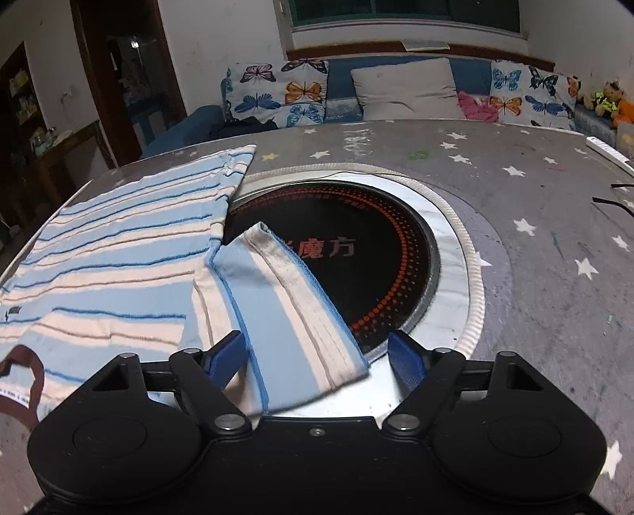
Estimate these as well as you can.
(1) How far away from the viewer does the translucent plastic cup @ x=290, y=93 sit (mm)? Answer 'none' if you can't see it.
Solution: none
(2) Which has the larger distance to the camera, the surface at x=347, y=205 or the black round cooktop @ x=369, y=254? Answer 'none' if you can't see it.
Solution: The farther one is the surface at x=347, y=205.
